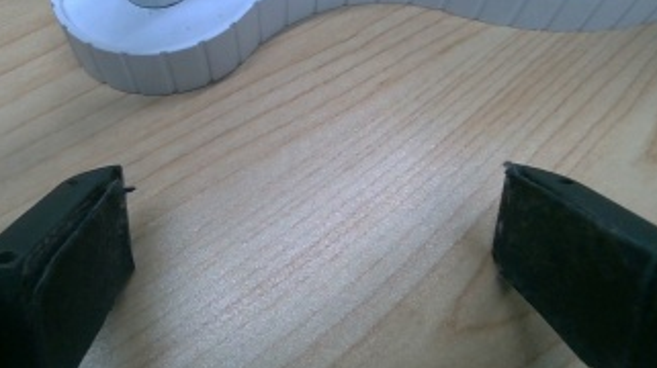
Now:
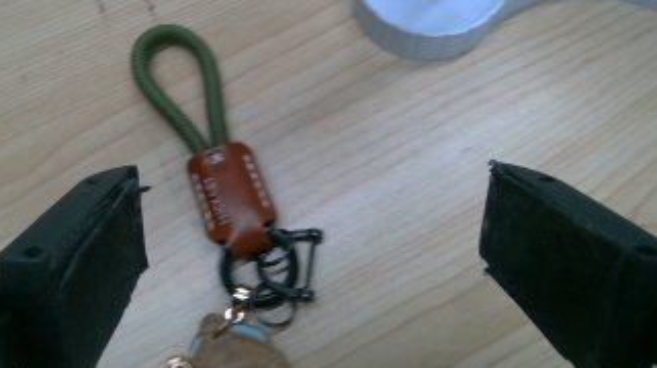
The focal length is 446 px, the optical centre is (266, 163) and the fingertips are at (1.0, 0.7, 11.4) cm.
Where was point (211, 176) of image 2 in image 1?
out of view
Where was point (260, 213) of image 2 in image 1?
out of view
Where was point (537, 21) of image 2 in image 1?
[318, 36]
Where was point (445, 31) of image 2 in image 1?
[165, 47]
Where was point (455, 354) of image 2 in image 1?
out of view
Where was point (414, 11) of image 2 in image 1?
[129, 24]
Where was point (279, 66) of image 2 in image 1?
out of view
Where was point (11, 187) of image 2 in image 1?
out of view
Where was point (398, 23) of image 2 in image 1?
[96, 40]
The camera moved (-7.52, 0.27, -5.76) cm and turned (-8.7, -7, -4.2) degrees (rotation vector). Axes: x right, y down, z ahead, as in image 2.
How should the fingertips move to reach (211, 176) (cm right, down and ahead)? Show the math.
Match in image 1: out of view, so can't triangulate
Depth by eye ≈ 15.4 cm
Right of the camera = (x - centre x) · depth / focal length = (211 - 266) · 15.4 / 446 = -1.9 cm
Down from the camera = (y - centre y) · depth / focal length = (176 - 163) · 15.4 / 446 = 0.4 cm
From the fingertips = (right, down, depth) - fingertips = (-1.9, 0.4, 15.4) - (1.0, 0.7, 11.4) = (-2.9, -0.3, 4.0) cm
Would the fingertips close on that exact spot? no
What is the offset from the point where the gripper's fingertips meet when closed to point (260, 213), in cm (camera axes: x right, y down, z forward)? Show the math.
Match in image 1: out of view, so can't triangulate
Depth by eye ≈ 15.0 cm
Right of the camera = (x - centre x) · depth / focal length = (260 - 266) · 15.0 / 446 = -0.2 cm
Down from the camera = (y - centre y) · depth / focal length = (213 - 163) · 15.0 / 446 = 1.7 cm
From the fingertips = (right, down, depth) - fingertips = (-0.2, 1.7, 15.0) - (1.0, 0.7, 11.4) = (-1.2, 1.0, 3.6) cm
Would the fingertips close on that exact spot? no
